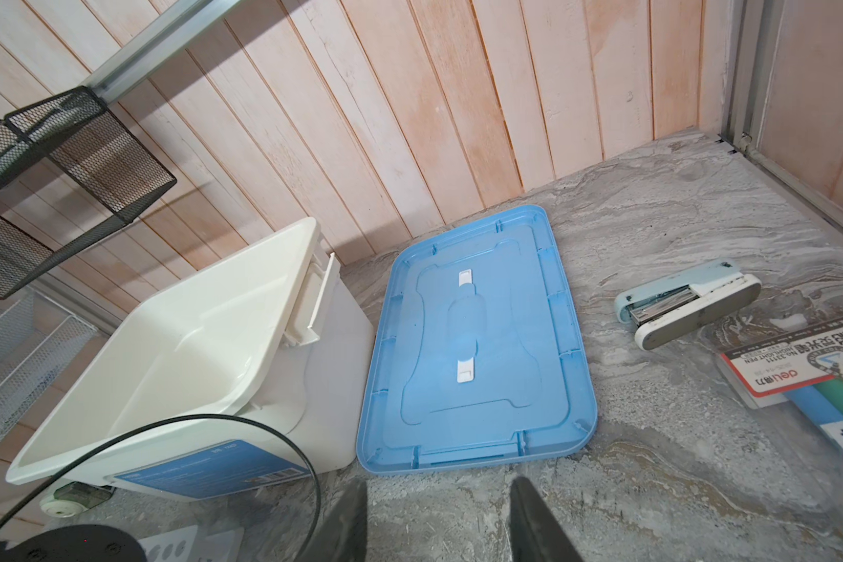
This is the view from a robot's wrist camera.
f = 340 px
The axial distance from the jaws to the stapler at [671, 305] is 20.6 cm.
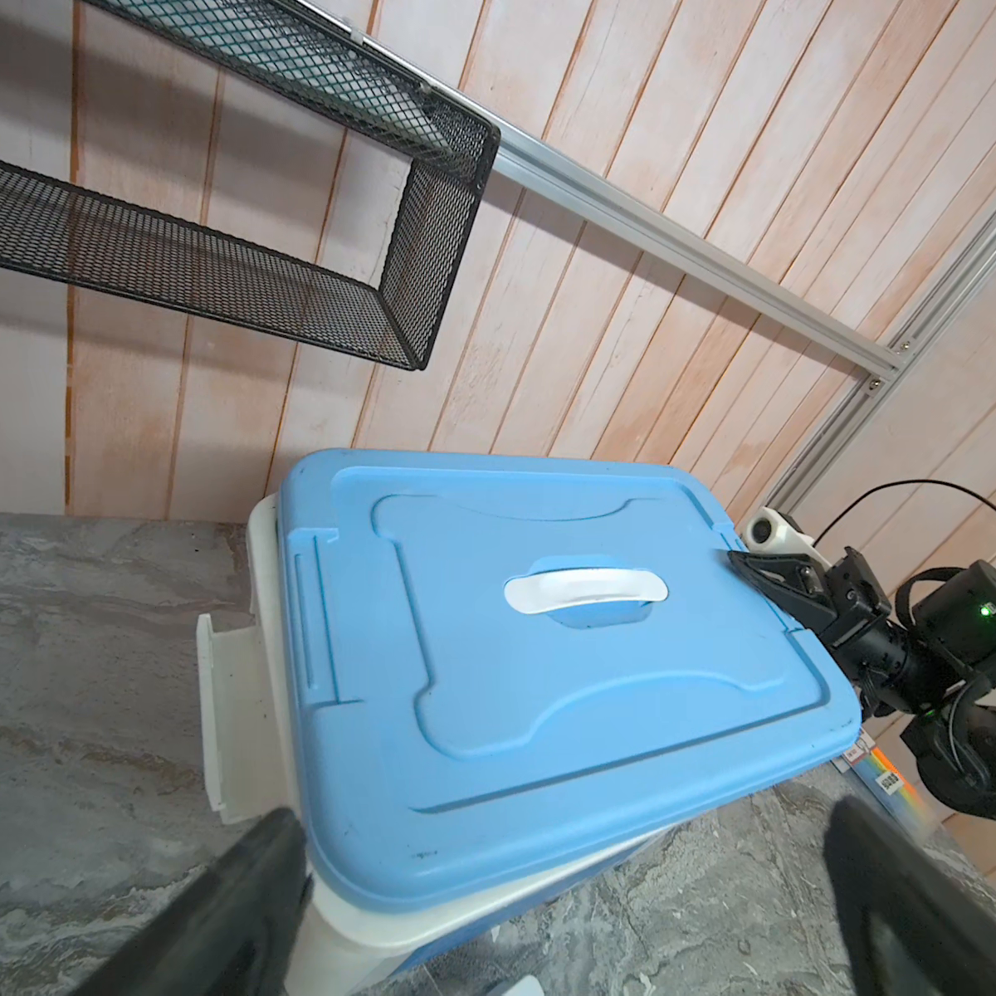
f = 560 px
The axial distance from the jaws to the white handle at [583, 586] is 22.9 cm.
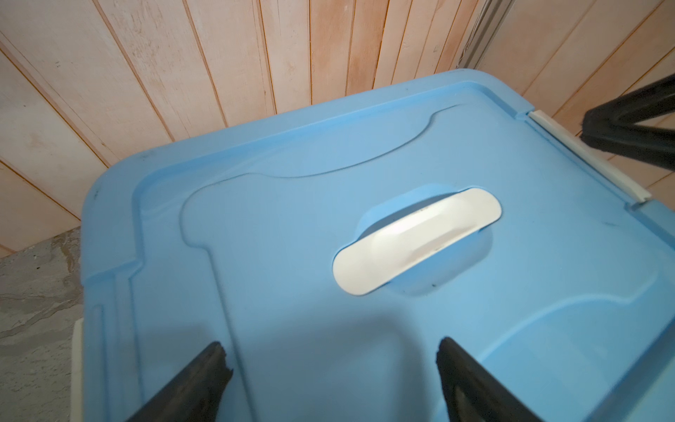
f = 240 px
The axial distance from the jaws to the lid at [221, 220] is 5.6 cm.
